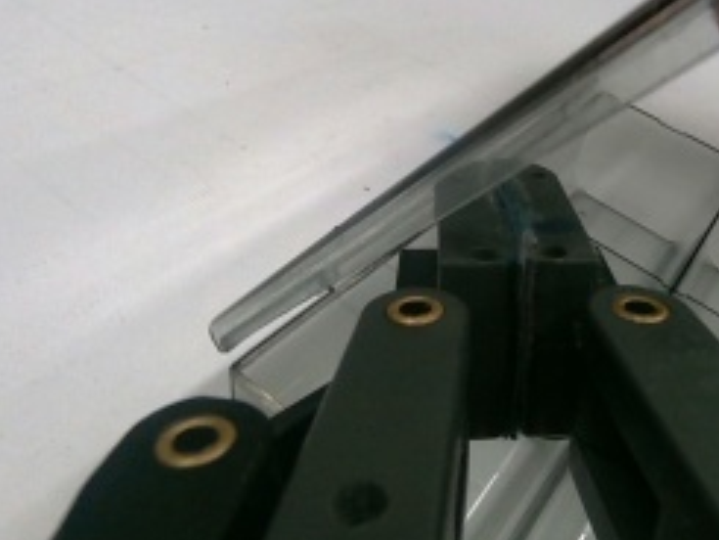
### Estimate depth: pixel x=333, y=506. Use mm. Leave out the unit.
52

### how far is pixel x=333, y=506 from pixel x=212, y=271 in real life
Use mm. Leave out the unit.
158

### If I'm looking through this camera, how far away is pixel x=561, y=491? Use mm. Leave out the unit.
161

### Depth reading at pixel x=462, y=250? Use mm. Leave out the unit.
88

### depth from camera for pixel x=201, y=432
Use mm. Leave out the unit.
66

